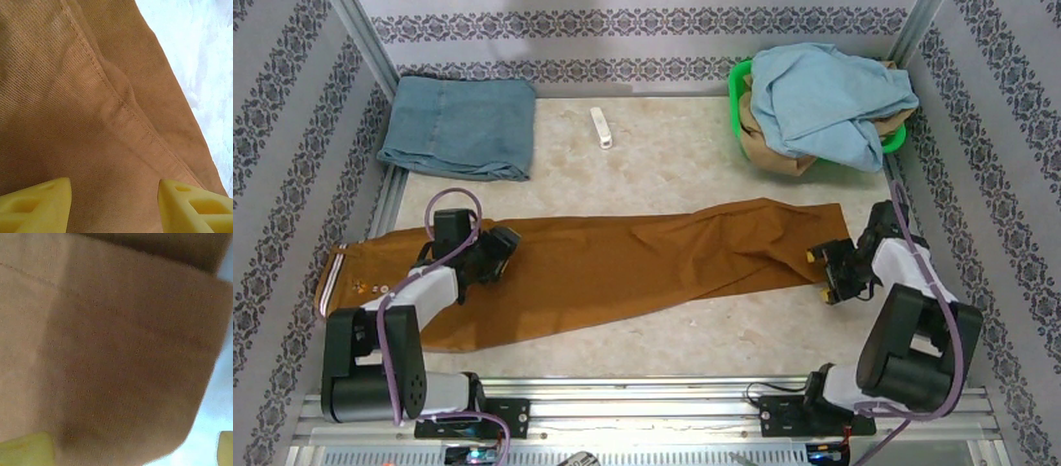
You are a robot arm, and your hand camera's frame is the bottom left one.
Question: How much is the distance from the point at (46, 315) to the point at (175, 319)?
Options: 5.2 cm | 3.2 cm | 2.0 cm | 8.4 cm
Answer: 5.2 cm

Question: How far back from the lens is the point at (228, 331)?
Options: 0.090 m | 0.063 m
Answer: 0.090 m

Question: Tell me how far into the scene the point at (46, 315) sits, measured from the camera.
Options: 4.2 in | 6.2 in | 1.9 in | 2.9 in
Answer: 4.2 in

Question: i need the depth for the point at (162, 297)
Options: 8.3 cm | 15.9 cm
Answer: 8.3 cm

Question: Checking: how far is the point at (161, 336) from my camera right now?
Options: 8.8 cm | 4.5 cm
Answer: 8.8 cm

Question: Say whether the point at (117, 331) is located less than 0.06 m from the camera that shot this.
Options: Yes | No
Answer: No

